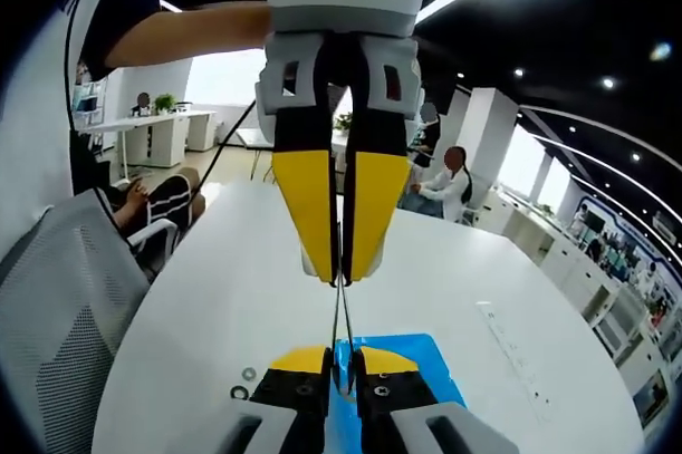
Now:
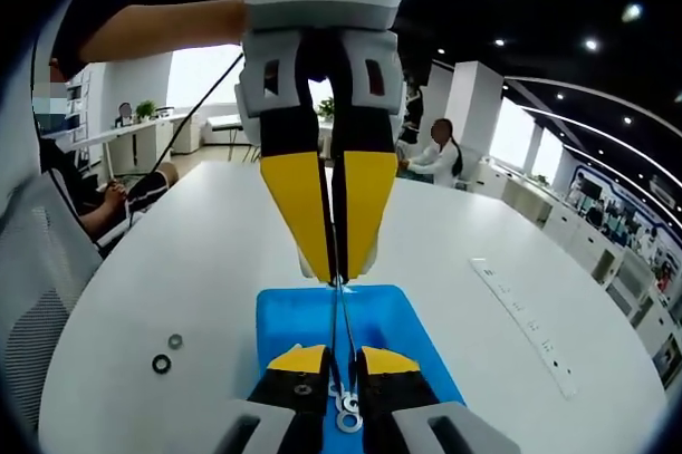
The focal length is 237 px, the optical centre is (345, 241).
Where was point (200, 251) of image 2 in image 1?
[254, 286]
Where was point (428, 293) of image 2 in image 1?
[443, 333]
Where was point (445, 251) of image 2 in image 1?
[457, 294]
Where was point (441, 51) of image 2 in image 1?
[460, 75]
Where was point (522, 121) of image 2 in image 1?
[533, 149]
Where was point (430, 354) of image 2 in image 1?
[449, 384]
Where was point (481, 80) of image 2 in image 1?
[497, 107]
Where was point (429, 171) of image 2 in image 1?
[439, 197]
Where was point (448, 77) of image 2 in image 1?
[464, 101]
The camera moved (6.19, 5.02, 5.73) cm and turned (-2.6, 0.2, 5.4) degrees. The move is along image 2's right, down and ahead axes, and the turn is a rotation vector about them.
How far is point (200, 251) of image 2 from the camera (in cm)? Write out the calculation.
Match in image 1: (254, 286)
Lens distortion: too large to triangulate
Depth ~ 26.7 cm
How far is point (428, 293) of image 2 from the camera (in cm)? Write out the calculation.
Match in image 1: (443, 333)
Lens distortion: too large to triangulate
Depth ~ 28.5 cm
